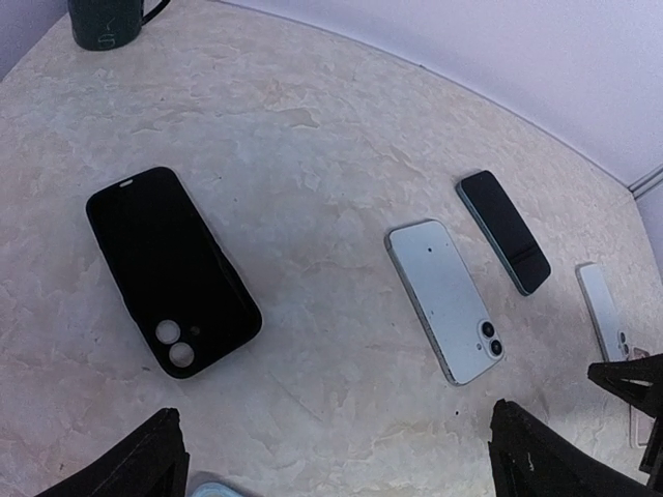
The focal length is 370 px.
fingertips to the phone at 484,197, forward component along the gripper's axis only? (Unit: cm) Digits only. -> 30.6
Please say whether the phone at 484,197 lies to the right of the robot's hand. -> yes
